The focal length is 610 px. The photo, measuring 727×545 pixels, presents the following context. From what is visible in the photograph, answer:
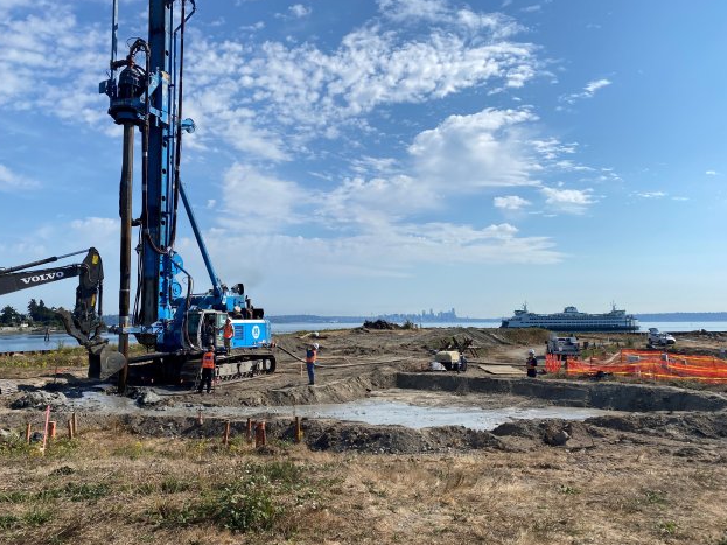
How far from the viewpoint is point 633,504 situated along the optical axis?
7621 millimetres

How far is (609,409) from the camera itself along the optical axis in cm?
1945

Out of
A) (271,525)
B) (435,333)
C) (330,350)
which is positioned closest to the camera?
(271,525)

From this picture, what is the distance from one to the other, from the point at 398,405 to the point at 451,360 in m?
7.22

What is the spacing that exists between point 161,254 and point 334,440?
36.1ft

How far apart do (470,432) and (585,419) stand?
4790 millimetres

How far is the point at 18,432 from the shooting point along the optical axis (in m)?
12.7

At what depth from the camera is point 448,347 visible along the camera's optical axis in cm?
3670

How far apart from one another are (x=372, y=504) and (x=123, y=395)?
13.6m

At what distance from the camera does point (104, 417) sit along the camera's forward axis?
1519cm

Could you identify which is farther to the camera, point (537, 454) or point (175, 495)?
point (537, 454)

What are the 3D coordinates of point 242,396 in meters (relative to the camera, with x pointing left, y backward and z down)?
(3.82, -19.16, 3.90)

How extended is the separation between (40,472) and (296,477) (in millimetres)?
4006

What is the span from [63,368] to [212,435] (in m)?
17.2

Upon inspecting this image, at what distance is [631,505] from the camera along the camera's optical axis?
757 centimetres

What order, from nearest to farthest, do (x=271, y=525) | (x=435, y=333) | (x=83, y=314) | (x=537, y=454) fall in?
1. (x=271, y=525)
2. (x=537, y=454)
3. (x=83, y=314)
4. (x=435, y=333)

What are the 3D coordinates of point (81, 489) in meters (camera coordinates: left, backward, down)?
(3.60, -7.73, 2.77)

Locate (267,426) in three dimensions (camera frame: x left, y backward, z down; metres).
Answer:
(2.17, -13.78, 3.49)

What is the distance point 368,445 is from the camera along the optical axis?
12.1 m

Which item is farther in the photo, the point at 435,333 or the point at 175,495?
the point at 435,333

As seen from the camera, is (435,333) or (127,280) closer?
(127,280)

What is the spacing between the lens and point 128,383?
69.2ft

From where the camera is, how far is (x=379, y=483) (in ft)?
28.0
